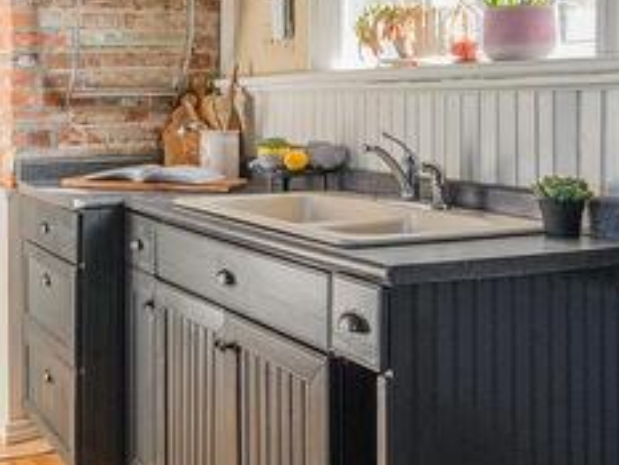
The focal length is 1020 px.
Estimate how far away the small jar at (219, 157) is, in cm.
329.6
